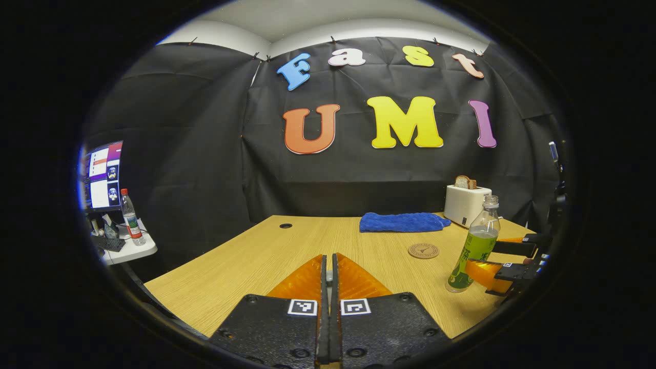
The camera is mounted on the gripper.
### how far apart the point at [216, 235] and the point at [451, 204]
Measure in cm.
Estimated: 115 cm.

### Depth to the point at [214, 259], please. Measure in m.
That's 0.32 m.

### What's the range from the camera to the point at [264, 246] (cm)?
Roughly 45 cm.

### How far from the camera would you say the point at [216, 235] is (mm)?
710 mm.

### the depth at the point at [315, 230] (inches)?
23 in.

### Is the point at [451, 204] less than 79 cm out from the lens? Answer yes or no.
Yes.

